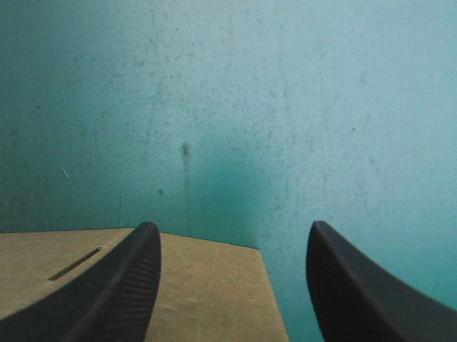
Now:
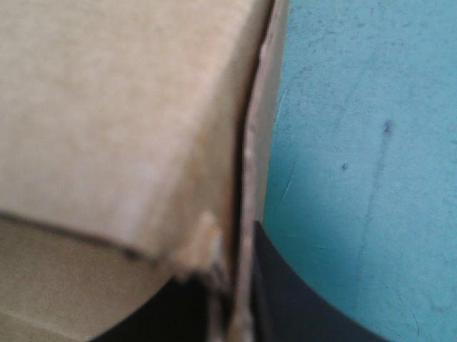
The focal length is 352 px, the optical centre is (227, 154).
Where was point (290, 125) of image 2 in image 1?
[107, 168]
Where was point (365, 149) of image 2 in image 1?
[173, 172]
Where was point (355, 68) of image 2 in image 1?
[146, 104]
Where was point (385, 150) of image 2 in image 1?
[188, 169]
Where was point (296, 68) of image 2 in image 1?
[97, 114]
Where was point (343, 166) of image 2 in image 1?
[160, 190]
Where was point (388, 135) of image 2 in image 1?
[187, 156]
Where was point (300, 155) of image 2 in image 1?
[124, 191]
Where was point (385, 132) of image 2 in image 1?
[184, 154]
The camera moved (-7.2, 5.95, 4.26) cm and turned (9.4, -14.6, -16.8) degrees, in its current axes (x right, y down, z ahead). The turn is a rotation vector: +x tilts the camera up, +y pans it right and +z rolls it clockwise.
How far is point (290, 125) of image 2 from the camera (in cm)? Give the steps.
In image 1: (107, 168)
Lens distortion: small
With the camera's turn undone = (107, 168) rotated by (-9.4, 14.6, 16.8) degrees = (192, 202)
Shift in x = 192 − 290 = -98 px
Pixels from centre = 192 − 227 = -35 px
Depth = (focal length × move right − pixels from centre × move ahead) / shift = (352 × (-7.2) − (-35) × 4.26) / (-98) = (-2534.4 − (-149.1)) / (-98) = -2385.3 / (-98) = 24.3 cm
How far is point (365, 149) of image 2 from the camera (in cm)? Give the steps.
In image 1: (173, 172)
Lens distortion: small
With the camera's turn undone = (173, 172) rotated by (-9.4, 14.6, 16.8) degrees = (250, 226)
Shift in x = 250 − 365 = -115 px
Pixels from centre = 250 − 227 = 23 px
Depth = (focal length × move right − pixels from centre × move ahead) / shift = (352 × (-7.2) − 23 × 4.26) / (-115) = (-2534.4 − 97.98) / (-115) = -2632.38 / (-115) = 22.9 cm
